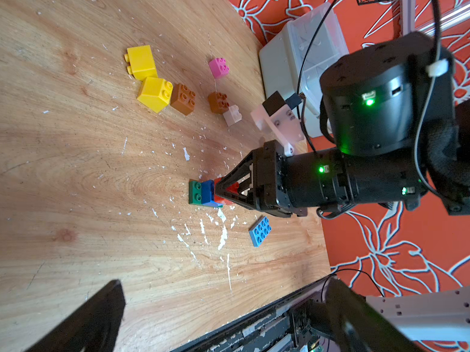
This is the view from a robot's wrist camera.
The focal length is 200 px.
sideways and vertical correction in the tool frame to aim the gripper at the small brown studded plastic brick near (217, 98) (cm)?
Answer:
Move the gripper 1.0 cm to the left and 3.5 cm up.
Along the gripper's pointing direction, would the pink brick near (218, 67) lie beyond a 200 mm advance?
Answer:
Yes.
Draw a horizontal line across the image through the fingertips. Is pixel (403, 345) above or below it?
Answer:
Pixel (403, 345) appears below the fingertips in the image.
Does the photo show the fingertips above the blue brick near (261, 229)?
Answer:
No.
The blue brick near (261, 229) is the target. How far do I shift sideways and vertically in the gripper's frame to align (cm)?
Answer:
To line the gripper up with the blue brick near (261, 229) in its own frame, it should move 7.7 cm to the right and 18.6 cm down.
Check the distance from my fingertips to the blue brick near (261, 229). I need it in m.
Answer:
0.322 m, roughly.
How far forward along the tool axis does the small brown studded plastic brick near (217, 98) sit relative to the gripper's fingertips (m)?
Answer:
I'd say 0.335 m.
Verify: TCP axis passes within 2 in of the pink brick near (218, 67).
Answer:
No.
